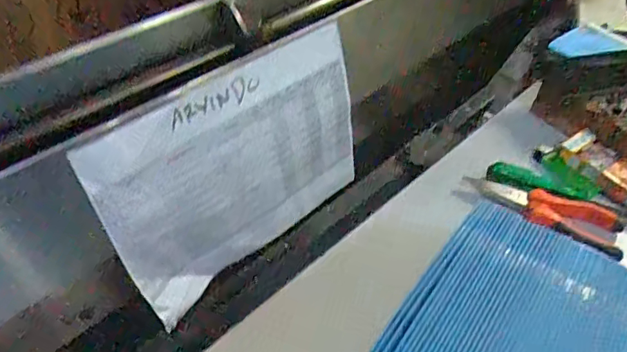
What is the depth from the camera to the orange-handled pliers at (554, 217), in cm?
50.6
